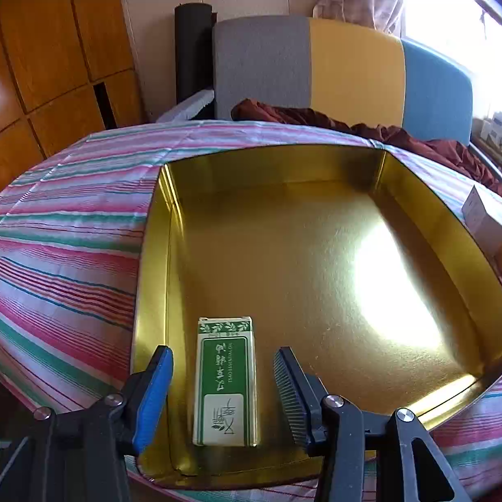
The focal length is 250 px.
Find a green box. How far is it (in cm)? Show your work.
Location: (227, 384)
Edges: (195, 382), (256, 382)
Size in the image = 256 - 195 = 61 px
Actual size ≈ 3.1 cm
Depth = focal length · actual size / size in the image = 250 · 3.1 / 61 = 12.7 cm
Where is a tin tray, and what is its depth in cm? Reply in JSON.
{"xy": [306, 253], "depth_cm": 21.1}
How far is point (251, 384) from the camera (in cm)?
11.8
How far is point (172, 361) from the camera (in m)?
0.115
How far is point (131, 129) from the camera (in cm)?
50.5
